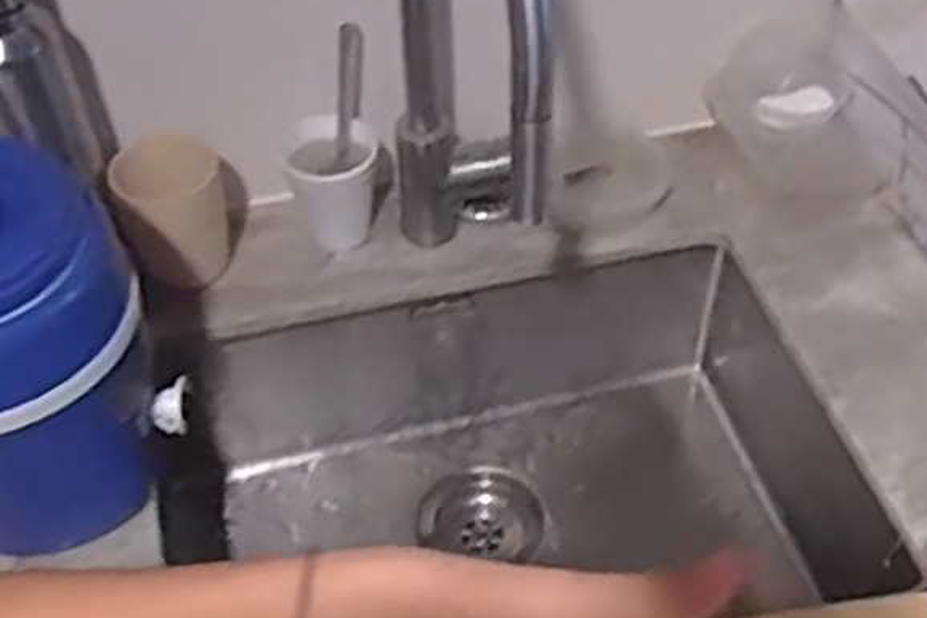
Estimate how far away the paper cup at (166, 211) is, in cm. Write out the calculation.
Edges: (174, 132), (174, 287)
True span ≈ 12.1 cm
Span in the image = 287 - 132 = 155 px
Focal length ≈ 1110 px
Depth = focal length × true span / span in the image = 1110 × 12.1 / 155 = 86.7 cm
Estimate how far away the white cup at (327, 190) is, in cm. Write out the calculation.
Edges: (331, 115), (331, 253)
True span ≈ 11.3 cm
Span in the image = 253 - 115 = 138 px
Depth = focal length × true span / span in the image = 1110 × 11.3 / 138 = 90.9 cm
